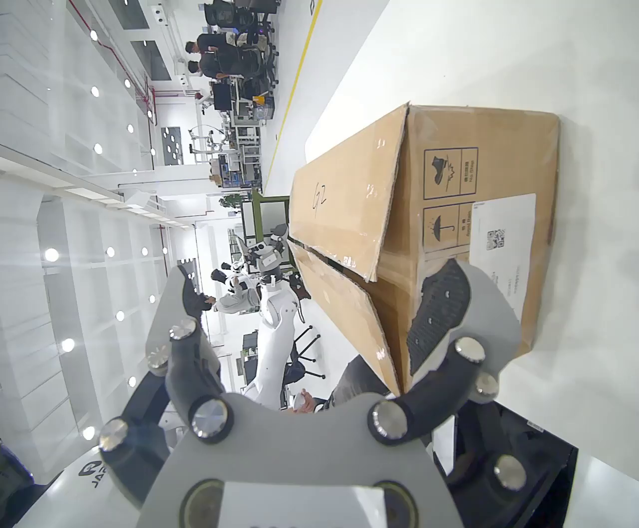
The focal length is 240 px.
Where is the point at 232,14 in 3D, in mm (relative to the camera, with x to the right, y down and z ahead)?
(-1248, -3541, 3286)

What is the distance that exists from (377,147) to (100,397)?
618.1 centimetres

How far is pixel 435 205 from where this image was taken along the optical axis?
165mm

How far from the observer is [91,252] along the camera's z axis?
4.42 metres

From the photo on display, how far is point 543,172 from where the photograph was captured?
19.0 cm

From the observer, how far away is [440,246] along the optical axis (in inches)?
6.85

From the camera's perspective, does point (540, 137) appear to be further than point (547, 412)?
No

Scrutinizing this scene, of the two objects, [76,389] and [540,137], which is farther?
[76,389]

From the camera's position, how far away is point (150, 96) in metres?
5.82

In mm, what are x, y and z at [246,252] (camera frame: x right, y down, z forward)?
(-176, -1, 604)

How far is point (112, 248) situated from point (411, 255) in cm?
651.9

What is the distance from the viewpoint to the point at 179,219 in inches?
255.08

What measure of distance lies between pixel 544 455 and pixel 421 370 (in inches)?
30.94

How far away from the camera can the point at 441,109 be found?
15.2 centimetres

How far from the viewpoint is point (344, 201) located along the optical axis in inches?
8.84

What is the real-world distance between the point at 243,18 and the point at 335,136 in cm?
430.1

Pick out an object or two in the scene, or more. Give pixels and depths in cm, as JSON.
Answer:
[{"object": "white label", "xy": [505, 236], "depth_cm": 19.1}, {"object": "box", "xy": [450, 165], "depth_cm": 16.1}]

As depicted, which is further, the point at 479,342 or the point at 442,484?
the point at 479,342
